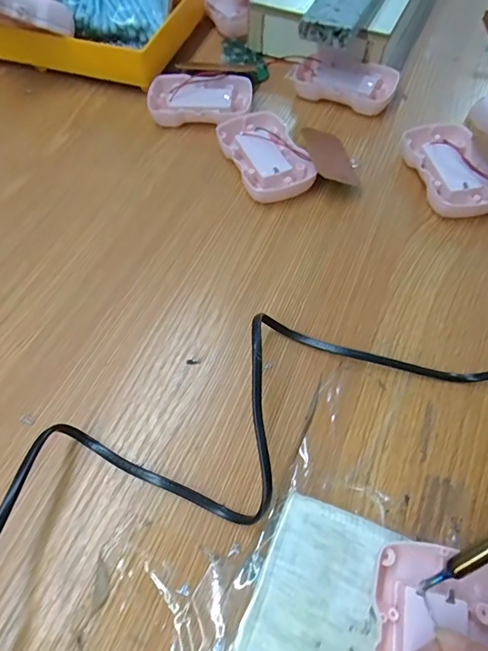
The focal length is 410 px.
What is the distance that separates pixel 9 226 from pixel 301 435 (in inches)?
10.03

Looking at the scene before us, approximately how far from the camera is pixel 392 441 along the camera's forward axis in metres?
0.226

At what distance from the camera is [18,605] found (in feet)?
0.626

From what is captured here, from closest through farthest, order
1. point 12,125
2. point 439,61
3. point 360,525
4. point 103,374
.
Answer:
point 360,525, point 103,374, point 12,125, point 439,61

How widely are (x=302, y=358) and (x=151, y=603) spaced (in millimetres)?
147

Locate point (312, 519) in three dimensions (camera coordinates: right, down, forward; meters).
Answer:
(0.033, 0.095, 0.201)

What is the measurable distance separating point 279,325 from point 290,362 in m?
0.024

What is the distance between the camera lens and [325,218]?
1.006ft

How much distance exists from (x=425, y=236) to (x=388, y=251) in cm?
3.2

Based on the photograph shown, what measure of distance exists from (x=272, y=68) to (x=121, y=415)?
1.153 ft

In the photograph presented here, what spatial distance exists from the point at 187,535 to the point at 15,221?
250 millimetres

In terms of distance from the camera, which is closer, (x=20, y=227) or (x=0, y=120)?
(x=20, y=227)

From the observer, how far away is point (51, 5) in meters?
0.340

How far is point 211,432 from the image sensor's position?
229 millimetres

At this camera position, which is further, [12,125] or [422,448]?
[12,125]

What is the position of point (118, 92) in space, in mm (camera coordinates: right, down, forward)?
(-116, -216, 382)

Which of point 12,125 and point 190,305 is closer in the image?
point 190,305

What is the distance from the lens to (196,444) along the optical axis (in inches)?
8.88

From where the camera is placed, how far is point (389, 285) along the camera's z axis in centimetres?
27.9

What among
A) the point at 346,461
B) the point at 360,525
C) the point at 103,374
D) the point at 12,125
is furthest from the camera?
the point at 12,125

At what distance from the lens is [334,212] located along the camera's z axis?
31.0 centimetres

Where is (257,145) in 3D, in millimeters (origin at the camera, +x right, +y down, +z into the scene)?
(11, -141, 322)

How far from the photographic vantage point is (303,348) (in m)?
0.254
